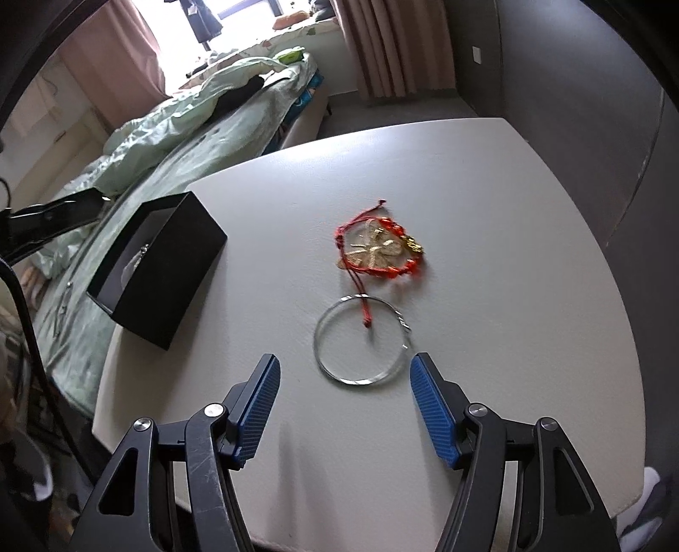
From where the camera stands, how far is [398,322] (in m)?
0.13

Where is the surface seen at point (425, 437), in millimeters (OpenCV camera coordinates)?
(37, 64, 100)

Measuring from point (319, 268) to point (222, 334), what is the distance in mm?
80

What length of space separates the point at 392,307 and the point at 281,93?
0.88 meters

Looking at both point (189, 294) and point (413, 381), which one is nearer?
point (413, 381)

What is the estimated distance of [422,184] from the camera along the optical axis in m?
0.18

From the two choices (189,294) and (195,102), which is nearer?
(189,294)

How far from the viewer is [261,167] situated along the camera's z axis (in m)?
0.27

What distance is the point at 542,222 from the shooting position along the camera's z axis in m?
0.13

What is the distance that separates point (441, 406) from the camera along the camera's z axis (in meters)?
0.07

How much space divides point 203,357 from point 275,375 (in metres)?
0.09

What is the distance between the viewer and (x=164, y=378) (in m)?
0.16

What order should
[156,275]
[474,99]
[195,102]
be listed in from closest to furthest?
[156,275], [195,102], [474,99]

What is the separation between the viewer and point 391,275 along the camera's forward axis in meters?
0.15

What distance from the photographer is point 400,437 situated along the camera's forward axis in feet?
0.34

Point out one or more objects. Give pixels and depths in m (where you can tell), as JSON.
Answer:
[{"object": "thin silver bangle", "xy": [361, 340]}, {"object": "white table", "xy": [488, 191], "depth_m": 0.160}]

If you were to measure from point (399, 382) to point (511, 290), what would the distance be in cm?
7.9

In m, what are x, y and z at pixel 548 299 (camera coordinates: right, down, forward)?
(0.112, 0.004, 0.111)
